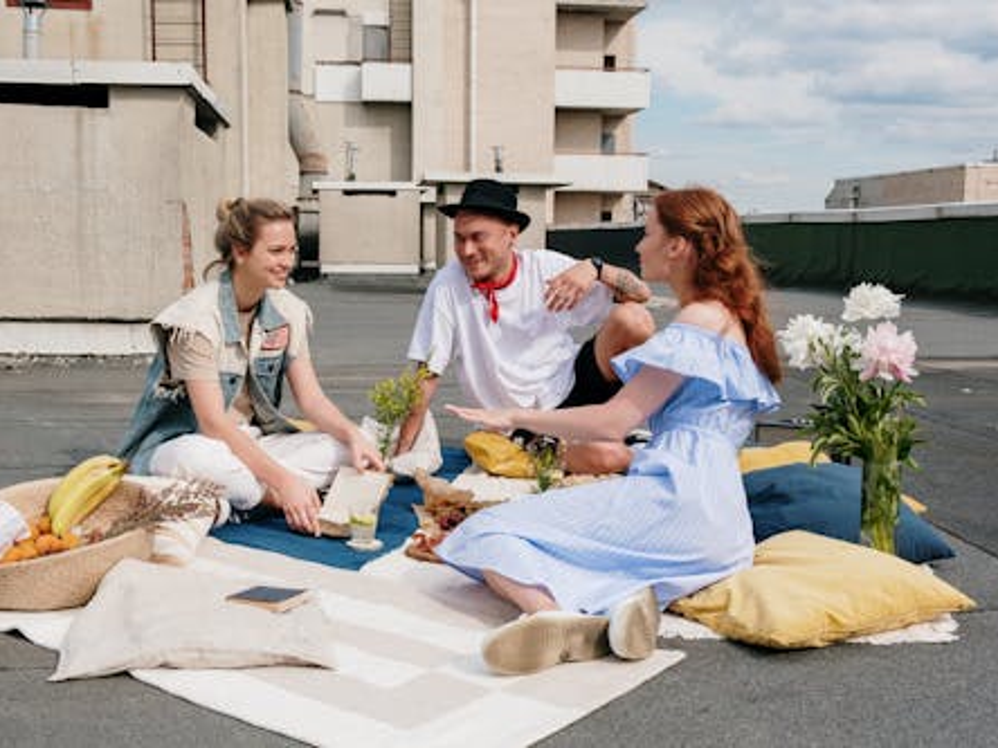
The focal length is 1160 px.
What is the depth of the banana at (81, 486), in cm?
449.6
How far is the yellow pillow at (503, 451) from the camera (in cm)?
619.9
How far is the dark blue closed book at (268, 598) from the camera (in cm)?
384.2
